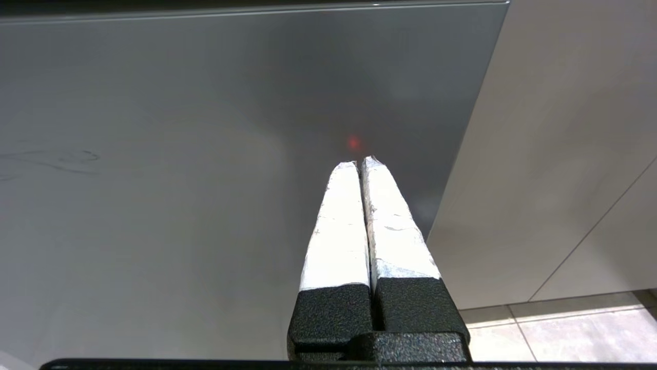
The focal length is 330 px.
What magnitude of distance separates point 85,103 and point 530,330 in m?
1.07

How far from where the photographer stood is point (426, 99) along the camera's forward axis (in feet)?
0.90

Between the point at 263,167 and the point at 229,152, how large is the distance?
0.104ft

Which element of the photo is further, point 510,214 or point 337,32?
point 510,214

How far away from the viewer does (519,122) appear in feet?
1.35

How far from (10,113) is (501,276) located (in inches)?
30.93

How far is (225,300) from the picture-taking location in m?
0.45

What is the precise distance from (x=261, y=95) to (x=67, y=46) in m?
0.12

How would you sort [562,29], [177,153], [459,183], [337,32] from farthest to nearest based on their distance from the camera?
[459,183], [562,29], [177,153], [337,32]

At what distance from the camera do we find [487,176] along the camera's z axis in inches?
18.72

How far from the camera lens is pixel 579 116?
41.5cm

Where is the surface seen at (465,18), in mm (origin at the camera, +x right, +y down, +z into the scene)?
(95, -121, 232)

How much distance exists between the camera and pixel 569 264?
2.280ft

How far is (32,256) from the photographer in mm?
338

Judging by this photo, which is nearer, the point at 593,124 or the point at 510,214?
the point at 593,124

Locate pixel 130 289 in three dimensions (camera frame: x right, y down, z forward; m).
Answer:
(-0.244, 0.121, 0.405)

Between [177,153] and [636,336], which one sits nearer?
[177,153]

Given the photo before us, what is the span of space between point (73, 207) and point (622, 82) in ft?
1.97

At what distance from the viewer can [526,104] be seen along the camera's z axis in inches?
15.53

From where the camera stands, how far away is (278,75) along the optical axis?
24.1 cm

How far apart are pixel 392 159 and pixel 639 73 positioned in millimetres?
323

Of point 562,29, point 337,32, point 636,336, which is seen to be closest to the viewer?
point 337,32

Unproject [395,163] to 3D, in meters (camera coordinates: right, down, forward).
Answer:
(0.062, -0.025, 0.316)
